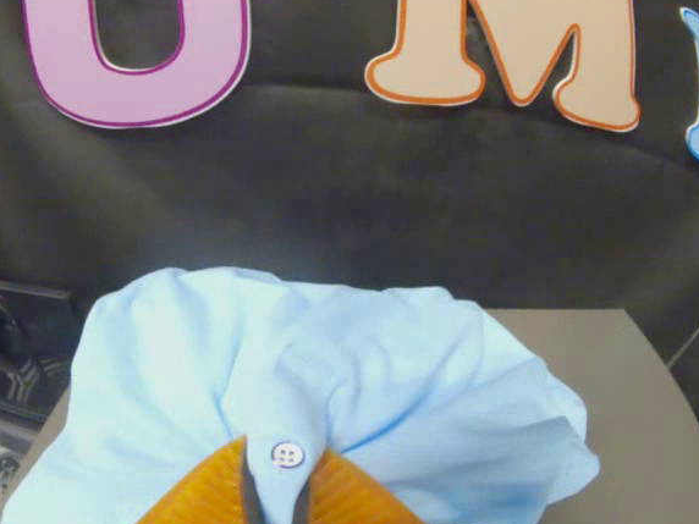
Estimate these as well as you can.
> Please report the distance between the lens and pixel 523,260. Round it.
approximately 44 cm
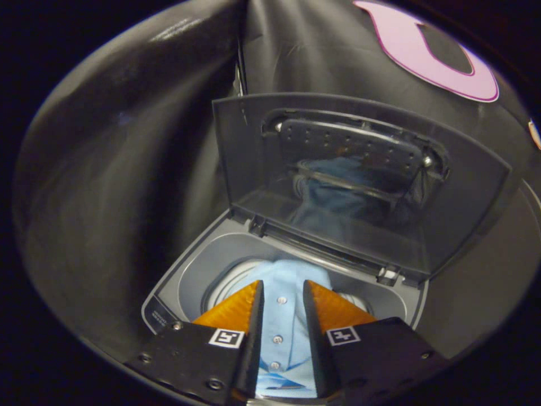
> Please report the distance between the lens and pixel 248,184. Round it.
approximately 26 cm
